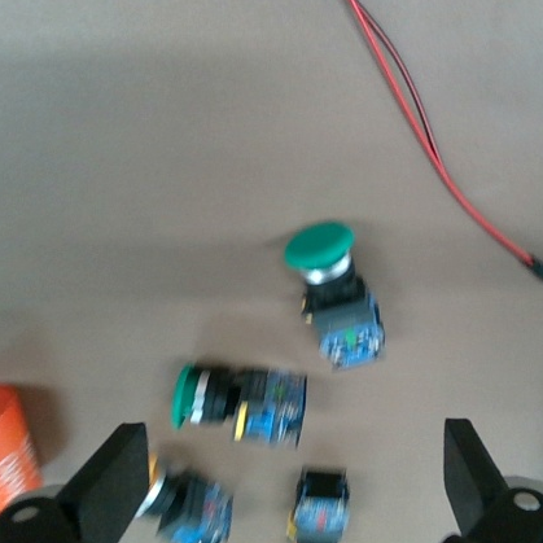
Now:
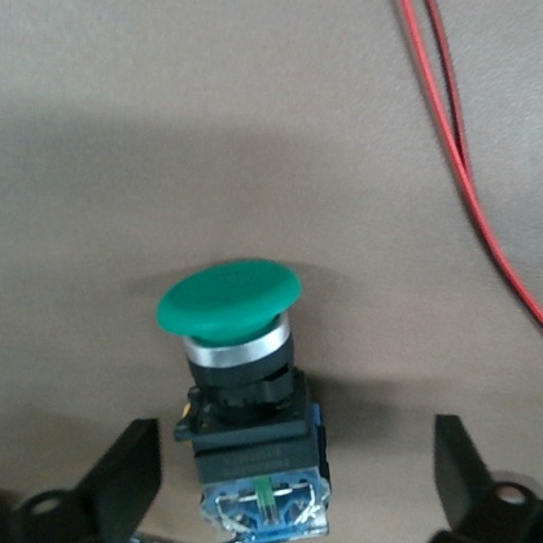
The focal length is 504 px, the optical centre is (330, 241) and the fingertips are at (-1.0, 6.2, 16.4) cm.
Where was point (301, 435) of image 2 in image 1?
[365, 309]
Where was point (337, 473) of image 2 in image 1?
[387, 325]
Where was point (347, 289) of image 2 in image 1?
[380, 231]
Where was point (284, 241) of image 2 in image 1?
[343, 209]
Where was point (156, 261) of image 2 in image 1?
[275, 229]
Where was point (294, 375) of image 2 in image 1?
[357, 280]
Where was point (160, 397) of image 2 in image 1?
[289, 298]
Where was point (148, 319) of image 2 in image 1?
[277, 260]
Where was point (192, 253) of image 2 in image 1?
[294, 222]
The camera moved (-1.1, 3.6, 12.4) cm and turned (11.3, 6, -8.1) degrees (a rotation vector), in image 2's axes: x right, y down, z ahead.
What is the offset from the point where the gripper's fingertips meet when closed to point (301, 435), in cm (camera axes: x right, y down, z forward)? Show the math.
Match in image 1: (365, 309)
Lens distortion: small, but the shift is too small to rely on once the turn is undone
Depth: about 13.9 cm
Right of the camera = (x - centre x) * depth / focal length = (301 - 330) * 13.9 / 504 = -0.8 cm
Down from the camera = (y - centre y) * depth / focal length = (435 - 241) * 13.9 / 504 = 5.4 cm
From the fingertips = (right, down, depth) - fingertips = (-0.8, 5.4, 13.9) - (-1.0, 6.2, 16.4) = (0.2, -0.8, -2.5) cm
Between the fingers? maybe
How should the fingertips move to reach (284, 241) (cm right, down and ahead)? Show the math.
Match in image 1: (343, 209)
Lens distortion: small
With the camera's turn undone = (343, 209) rotated by (-11.3, -6, 8.1) degrees = (287, 307)
Shift in y = 307 - 241 = 66 px
Pixels from centre = 307 - 241 = 66 px
Depth = (focal length * move down - pixels from centre * move ahead) / shift = (504 * 3.6 - 66 * 12.4) / 66 = (1814.4 - 818.4) / 66 = 996 / 66 = 15.1 cm
Right of the camera = (x - centre x) * depth / focal length = (284 - 330) * 15.1 / 504 = -1.4 cm
Down from the camera = (y - centre y) * depth / focal length = (241 - 241) * 15.1 / 504 = 0.0 cm
From the fingertips = (right, down, depth) - fingertips = (-1.4, 0.0, 15.1) - (-1.0, 6.2, 16.4) = (-0.4, -6.2, -1.3) cm
Between the fingers? no
